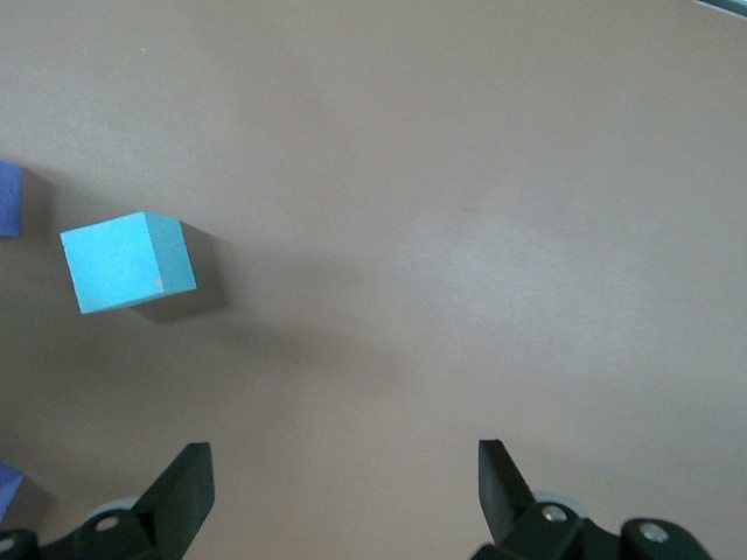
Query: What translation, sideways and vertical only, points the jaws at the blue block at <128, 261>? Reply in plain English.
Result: Along its own axes, the gripper should go toward the blue block at <128, 261> by 15.9 cm left and 5.6 cm up.
